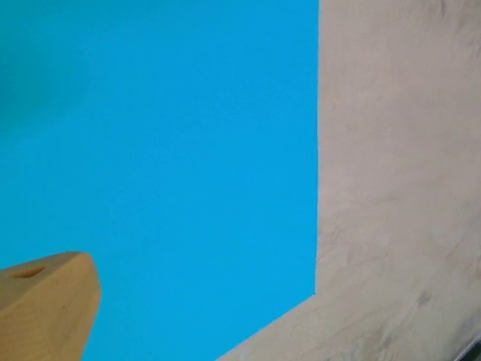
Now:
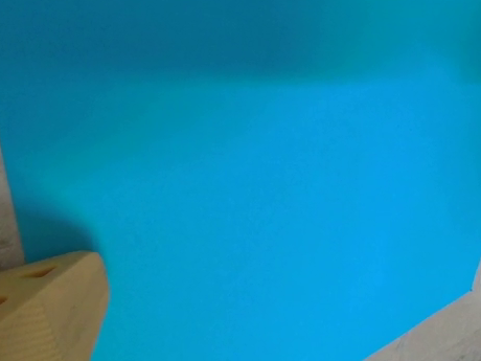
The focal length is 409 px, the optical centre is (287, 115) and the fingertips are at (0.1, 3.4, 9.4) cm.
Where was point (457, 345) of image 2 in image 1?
[316, 349]
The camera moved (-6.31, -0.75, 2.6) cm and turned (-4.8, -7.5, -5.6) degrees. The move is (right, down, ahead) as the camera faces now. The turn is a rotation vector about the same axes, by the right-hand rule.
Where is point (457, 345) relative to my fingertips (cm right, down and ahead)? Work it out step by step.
Match in image 1: (316, 349)
Lens distortion: small
With the camera's turn undone = (316, 349) rotated by (4.8, 7.5, 5.6) degrees = (347, 313)
Shift in x = 347 - 457 = -110 px
Pixels from centre = 347 - 287 = 60 px
Depth = (focal length * move right - pixels from centre * move ahead) / shift = (409 * (-6.31) - 60 * 2.6) / (-110) = (-2580.79 - 156) / (-110) = -2736.79 / (-110) = 24.9 cm
Right of the camera ≈ 10.5 cm
Down from the camera ≈ 14.2 cm
From the fingertips = (right, down, depth) - fingertips = (10.5, 14.2, 24.9) - (0.1, 3.4, 9.4) = (10.4, 10.8, 15.5) cm
Would closing now pinch that exact spot? no
